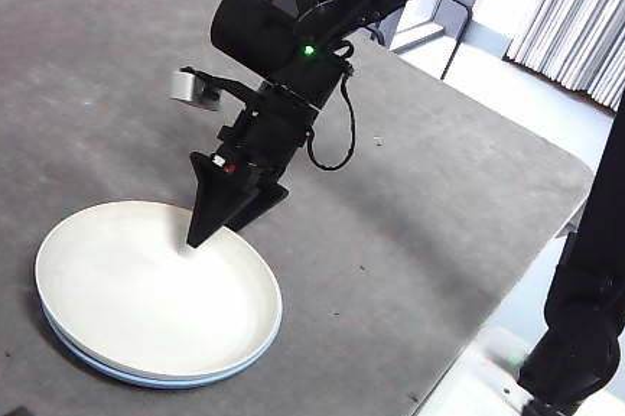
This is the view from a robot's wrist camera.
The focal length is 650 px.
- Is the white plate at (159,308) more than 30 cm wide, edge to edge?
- no
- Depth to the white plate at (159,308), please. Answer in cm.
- 54.7 cm
